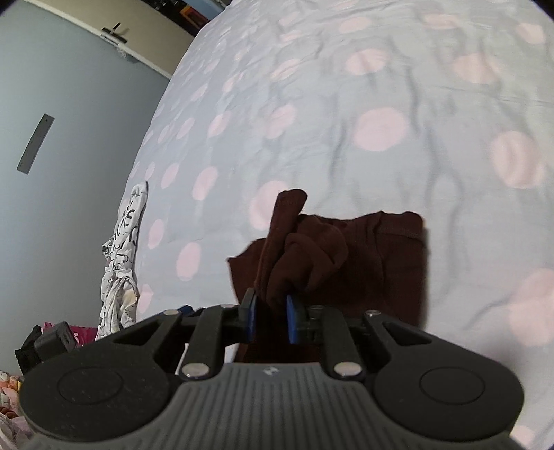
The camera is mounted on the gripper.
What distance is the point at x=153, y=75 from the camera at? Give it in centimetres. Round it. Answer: ~171 cm.
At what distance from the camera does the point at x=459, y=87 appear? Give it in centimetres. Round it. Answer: ~22 cm.
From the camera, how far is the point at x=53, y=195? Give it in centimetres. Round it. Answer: ~116 cm.
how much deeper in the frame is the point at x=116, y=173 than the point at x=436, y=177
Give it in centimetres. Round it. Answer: ~130 cm.
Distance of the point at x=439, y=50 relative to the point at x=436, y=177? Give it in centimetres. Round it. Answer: ~22 cm.
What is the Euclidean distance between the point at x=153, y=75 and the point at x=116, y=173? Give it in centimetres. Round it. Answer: ~93 cm.
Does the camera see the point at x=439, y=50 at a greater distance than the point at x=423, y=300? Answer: Yes.
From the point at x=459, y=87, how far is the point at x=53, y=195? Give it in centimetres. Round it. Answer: ~184 cm.
